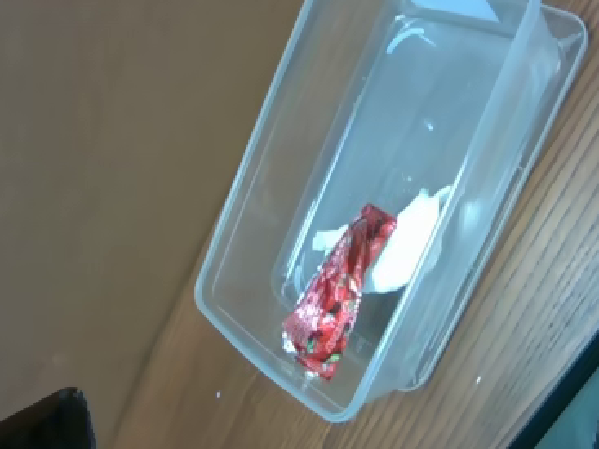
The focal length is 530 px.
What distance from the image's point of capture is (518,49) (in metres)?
0.302

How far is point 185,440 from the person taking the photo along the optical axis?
0.608 m

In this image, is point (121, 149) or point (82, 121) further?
point (121, 149)

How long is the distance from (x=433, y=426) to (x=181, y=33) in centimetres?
39.5

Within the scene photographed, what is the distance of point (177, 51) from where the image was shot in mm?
479

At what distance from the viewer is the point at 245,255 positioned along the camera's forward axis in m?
0.478

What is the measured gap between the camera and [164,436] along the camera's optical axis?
2.073ft

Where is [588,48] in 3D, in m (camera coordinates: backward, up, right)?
(-0.368, 0.129, 0.210)

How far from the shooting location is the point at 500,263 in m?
0.395

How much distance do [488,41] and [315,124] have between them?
0.534 feet

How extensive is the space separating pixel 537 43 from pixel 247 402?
42.6 centimetres

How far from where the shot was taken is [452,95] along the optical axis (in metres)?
0.430

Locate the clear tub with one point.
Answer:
(479, 113)

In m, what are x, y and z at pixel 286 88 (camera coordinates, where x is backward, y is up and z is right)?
(-0.437, 0.111, -0.010)

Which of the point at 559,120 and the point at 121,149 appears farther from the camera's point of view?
the point at 121,149

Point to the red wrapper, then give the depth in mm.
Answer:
[333,301], 410 mm

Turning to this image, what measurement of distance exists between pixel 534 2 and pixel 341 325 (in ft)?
0.835

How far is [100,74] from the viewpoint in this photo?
0.447 metres

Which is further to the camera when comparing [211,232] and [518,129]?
[211,232]
